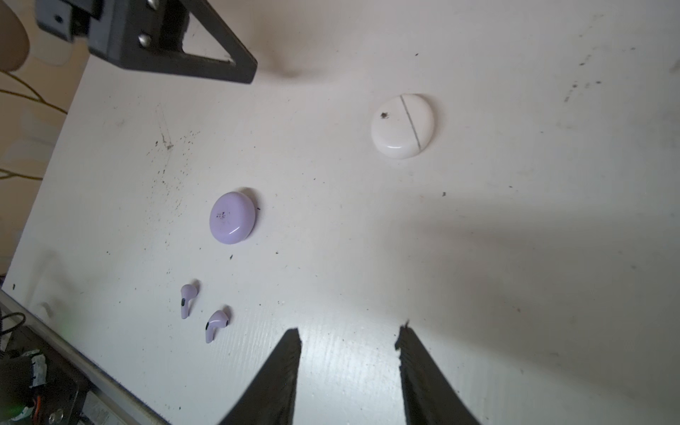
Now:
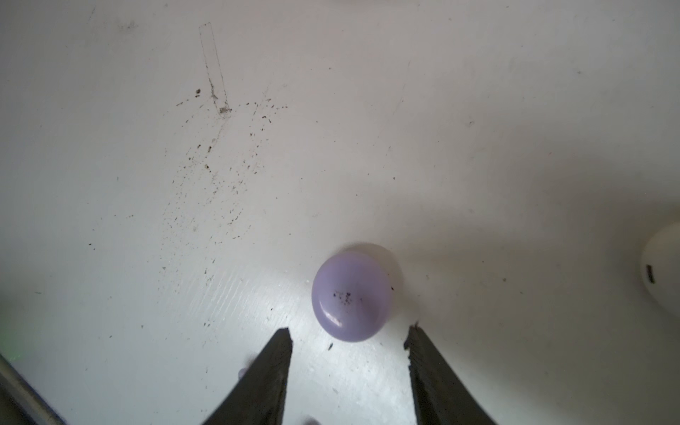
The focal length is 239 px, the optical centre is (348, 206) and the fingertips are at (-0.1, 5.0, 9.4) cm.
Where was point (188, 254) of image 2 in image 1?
[156, 235]
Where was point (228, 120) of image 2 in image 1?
[172, 151]
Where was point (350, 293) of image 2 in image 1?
[224, 212]
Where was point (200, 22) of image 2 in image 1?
[155, 105]
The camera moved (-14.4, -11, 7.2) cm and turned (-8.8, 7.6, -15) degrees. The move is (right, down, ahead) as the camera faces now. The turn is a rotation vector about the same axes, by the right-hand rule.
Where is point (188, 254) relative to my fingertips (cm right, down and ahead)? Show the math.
In image 1: (156, 235)
Lens distortion: small
With the camera's turn undone = (156, 235) rotated by (8.8, -7.6, 15) degrees = (99, 138)
Disparity in y = 138 - 254 = -116 px
Pixels from centre = 138 - 206 = -68 px
Depth = (focal length * move down - pixels from centre * move ahead) / disparity = (239 * (-11) - (-68) * 7.2) / (-116) = (-2629 - (-489.6)) / (-116) = -2139.4 / (-116) = 18.4 cm
Right of the camera ≈ -12.4 cm
Down from the camera ≈ 3.5 cm
From the fingertips = (right, down, depth) - fingertips = (-12.4, 3.5, 18.4) - (-0.1, 5.0, 9.4) = (-12.3, -1.5, 9.0) cm
Between the fingers? no
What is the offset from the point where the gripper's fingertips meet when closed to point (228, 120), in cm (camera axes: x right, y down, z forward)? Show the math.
In image 1: (172, 151)
Lens distortion: small
With the camera's turn undone = (172, 151) rotated by (8.8, -7.6, 15) degrees = (133, 44)
Disparity in x = 133 - 228 = -95 px
Pixels from centre = 133 - 348 = -215 px
Depth = (focal length * move right - pixels from centre * move ahead) / disparity = (239 * (-14.4) - (-215) * 7.2) / (-95) = (-3441.6 - (-1548)) / (-95) = -1893.6 / (-95) = 19.9 cm
Right of the camera ≈ -10.0 cm
Down from the camera ≈ -6.7 cm
From the fingertips = (right, down, depth) - fingertips = (-10.0, -6.7, 19.9) - (-0.1, 5.0, 9.4) = (-9.9, -11.7, 10.5) cm
Between the fingers? no
